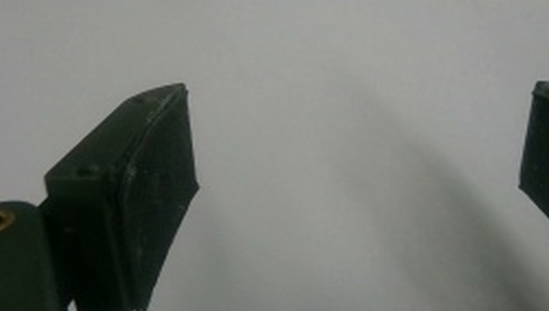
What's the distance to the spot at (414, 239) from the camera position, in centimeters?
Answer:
Roughly 13.2 cm
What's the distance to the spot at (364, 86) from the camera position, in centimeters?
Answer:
Roughly 15.7 cm
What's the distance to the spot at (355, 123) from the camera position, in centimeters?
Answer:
Roughly 15.3 cm
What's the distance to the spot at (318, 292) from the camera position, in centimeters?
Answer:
Roughly 13.6 cm
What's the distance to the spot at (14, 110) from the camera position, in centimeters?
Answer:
Roughly 21.2 cm
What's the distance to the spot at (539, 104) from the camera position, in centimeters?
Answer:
Roughly 8.8 cm
